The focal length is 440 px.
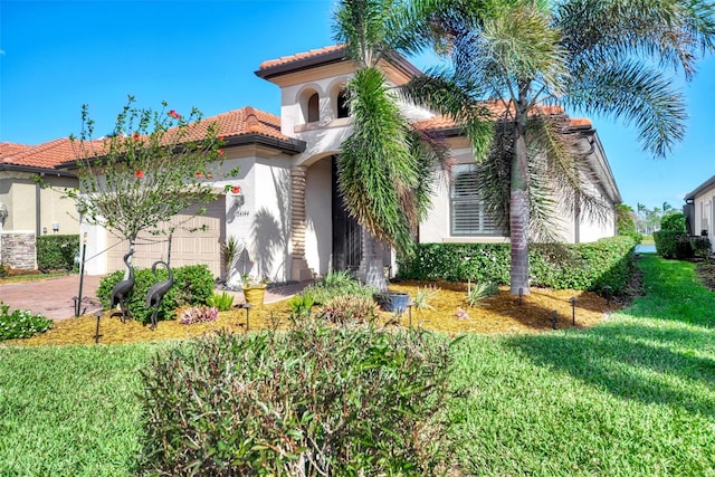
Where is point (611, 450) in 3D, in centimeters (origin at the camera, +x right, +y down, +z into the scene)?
(187, 156, 327)

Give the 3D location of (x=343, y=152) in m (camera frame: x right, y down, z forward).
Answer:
(-0.31, -1.91, 9.88)

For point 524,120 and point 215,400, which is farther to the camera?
point 524,120

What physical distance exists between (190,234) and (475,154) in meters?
9.56

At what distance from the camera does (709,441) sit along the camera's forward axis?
3.39 m

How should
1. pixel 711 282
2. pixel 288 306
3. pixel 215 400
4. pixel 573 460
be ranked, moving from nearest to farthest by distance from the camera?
1. pixel 215 400
2. pixel 573 460
3. pixel 288 306
4. pixel 711 282

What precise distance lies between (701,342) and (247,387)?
6.74m

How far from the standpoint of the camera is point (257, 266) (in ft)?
41.7

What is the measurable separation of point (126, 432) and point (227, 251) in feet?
30.3

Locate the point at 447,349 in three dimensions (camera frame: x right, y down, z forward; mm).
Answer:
(532, 654, 2625)

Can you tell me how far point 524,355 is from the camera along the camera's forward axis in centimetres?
560

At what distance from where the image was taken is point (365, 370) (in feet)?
8.11

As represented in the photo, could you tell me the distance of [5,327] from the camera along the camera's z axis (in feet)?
23.9

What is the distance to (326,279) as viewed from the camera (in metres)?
9.92

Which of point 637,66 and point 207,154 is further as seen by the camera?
point 207,154

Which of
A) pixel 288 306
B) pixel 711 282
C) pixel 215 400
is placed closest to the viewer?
pixel 215 400

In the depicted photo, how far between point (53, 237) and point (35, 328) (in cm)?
1328

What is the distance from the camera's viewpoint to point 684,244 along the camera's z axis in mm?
19938

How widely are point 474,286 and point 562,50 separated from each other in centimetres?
525

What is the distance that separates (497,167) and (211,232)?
28.8 feet

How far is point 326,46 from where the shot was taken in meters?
13.9

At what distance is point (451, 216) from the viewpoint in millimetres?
13273

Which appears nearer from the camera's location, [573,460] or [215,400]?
[215,400]
